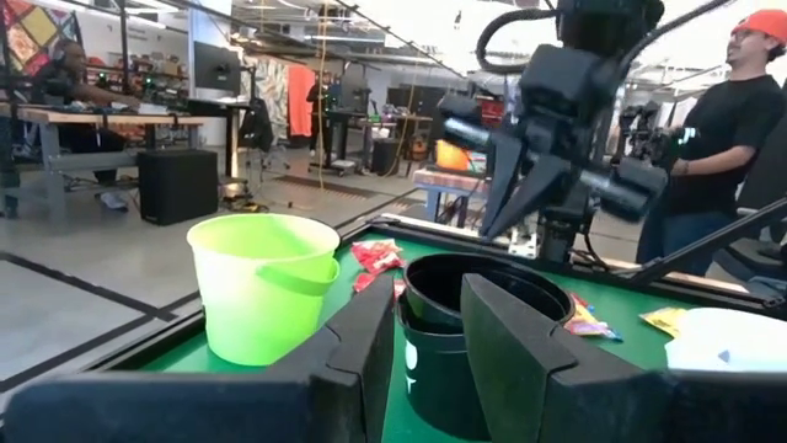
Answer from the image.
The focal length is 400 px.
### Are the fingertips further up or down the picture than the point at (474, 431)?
up

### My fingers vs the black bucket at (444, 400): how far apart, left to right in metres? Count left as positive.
-0.027

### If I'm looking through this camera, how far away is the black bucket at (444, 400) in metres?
0.313

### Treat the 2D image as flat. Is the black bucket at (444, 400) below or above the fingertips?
below

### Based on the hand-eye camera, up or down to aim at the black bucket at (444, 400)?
down

